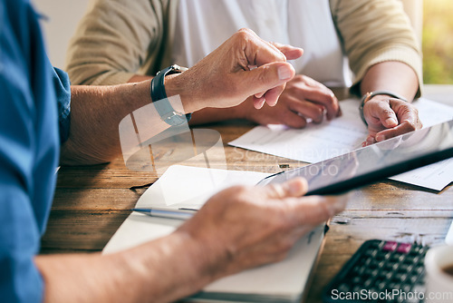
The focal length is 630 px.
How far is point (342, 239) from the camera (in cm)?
82.4
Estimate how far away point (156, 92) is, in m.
1.056
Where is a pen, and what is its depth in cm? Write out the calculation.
Location: (168, 212)
Edge pixels: (131, 210), (194, 213)
Size in pixels = √((194 − 131)² + (213 − 210)²) = 63 px
Physical size ≈ 8.5 cm
Distance from the camera = focal length × physical size / size in pixels = 630 × 8.5 / 63 = 85.0 cm
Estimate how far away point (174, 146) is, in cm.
110.5
